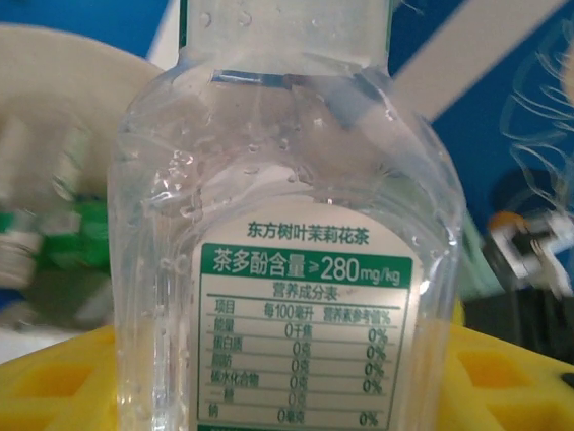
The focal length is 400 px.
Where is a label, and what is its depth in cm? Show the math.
Pixel: (307, 288)
Edge pixels: (192, 316), (416, 316)
Span in the image = 416 − 192 = 224 px
Actual span ≈ 3.4 cm
Distance = focal length × actual span ÷ span in the image = 400 × 3.4 ÷ 224 = 6.1 cm
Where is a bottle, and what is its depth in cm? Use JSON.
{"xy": [32, 172], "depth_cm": 32.1}
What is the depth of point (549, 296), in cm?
26.0
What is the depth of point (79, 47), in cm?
34.5
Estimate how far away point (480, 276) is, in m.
0.577
